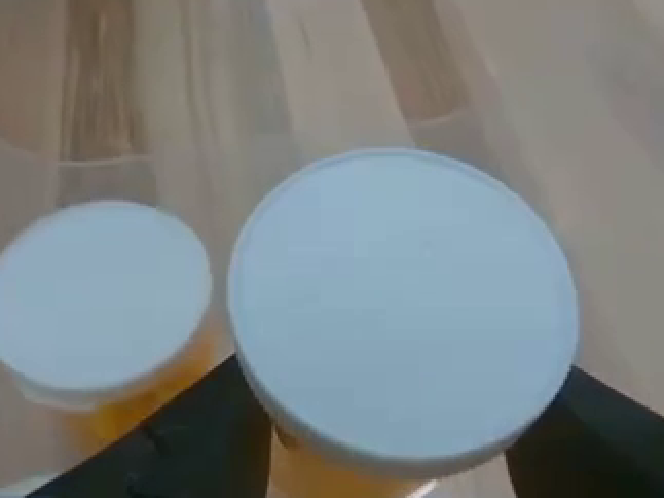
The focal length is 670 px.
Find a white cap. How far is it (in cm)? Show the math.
Position in the image: (406, 293)
Endpoints: (231, 313), (576, 313)
Apparent span = 576 - 231 = 345 px
True span ≈ 4.4 cm
Distance = focal length × true span / apparent span = 670 × 4.4 / 345 = 8.5 cm
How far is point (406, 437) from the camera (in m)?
0.076
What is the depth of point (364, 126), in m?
0.259
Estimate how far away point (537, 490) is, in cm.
8.8
